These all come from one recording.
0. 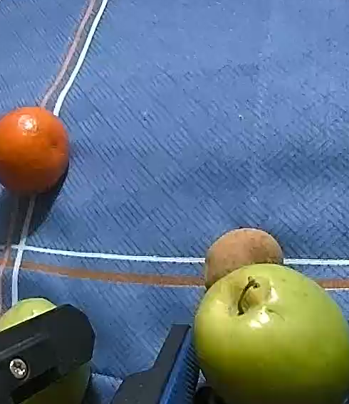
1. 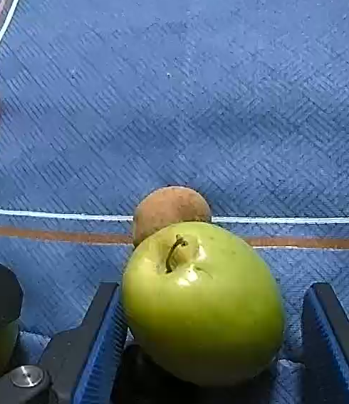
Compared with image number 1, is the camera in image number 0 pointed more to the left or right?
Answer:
left
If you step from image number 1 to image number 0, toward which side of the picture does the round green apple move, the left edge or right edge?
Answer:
right edge
